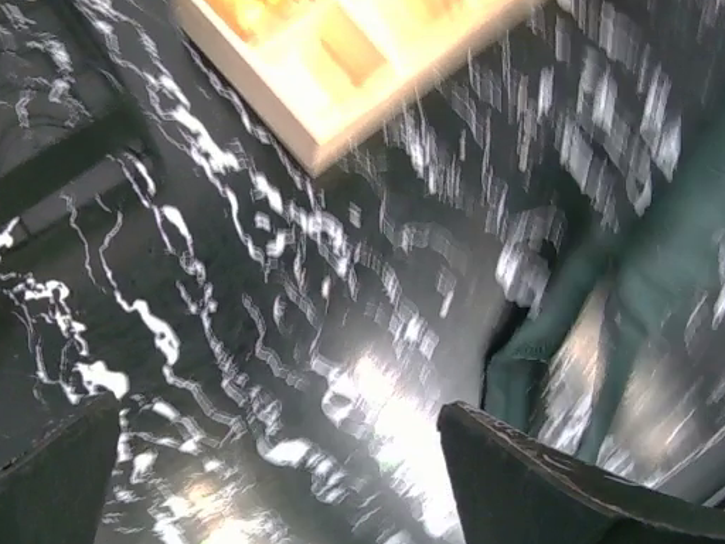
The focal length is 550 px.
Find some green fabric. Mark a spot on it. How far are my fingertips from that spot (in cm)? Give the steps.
Where the fingertips would meet: at (282, 412), depth ≈ 14.9 cm
Green fabric: at (663, 261), depth ≈ 42.2 cm
Ahead = object depth - fingertip depth = 42.2 - 14.9 = 27.3 cm
Right of the fingertips ≈ 29.0 cm
Down from the fingertips ≈ -8.1 cm
Straight-line distance = √(ahead² + right² + down²) = √(27.3² + 29.0² + (-8.1)²) = 40.6 cm
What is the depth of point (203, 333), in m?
0.401
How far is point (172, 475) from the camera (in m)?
0.388
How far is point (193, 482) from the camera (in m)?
0.388
